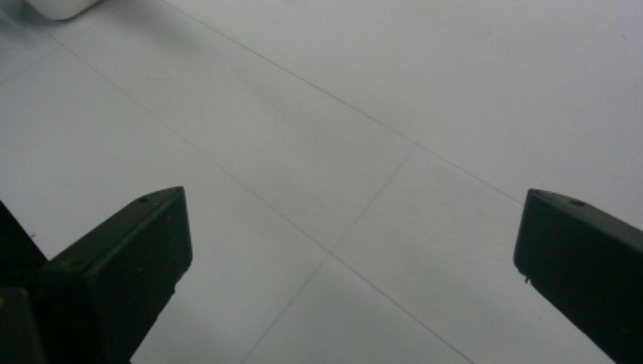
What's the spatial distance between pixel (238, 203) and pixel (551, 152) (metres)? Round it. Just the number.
0.20
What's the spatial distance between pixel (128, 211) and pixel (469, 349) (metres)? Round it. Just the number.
0.16
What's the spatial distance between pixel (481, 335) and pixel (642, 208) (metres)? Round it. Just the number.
0.12
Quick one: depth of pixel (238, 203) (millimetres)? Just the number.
208
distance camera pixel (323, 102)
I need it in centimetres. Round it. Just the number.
24
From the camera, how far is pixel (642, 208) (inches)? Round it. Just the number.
7
